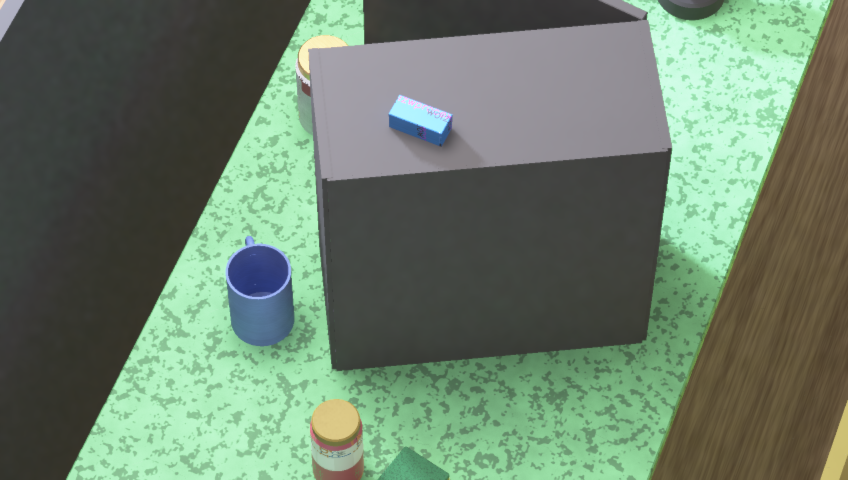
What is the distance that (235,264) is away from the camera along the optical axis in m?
3.404

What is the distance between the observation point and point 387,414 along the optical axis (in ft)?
11.143

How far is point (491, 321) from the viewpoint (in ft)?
11.050

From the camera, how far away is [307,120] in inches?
141.49

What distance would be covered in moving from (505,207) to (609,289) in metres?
0.241

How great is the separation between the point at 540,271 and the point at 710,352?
3.358 ft

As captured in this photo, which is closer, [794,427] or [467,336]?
[467,336]

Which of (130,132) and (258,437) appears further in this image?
(130,132)

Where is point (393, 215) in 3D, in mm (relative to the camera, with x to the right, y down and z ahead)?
(-35, -28, 3146)

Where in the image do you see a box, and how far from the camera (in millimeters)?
[420, 120], 3084 millimeters

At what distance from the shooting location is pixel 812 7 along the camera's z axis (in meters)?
3.738

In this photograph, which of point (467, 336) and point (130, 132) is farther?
point (130, 132)

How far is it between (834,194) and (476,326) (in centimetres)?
120.6

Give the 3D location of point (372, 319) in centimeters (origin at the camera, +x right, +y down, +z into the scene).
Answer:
(-6.2, 9.6, 333.4)

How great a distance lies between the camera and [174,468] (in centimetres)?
335.5

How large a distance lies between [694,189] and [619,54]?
0.454 metres

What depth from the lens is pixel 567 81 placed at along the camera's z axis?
3147 mm

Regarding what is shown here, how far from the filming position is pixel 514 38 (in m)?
3.180
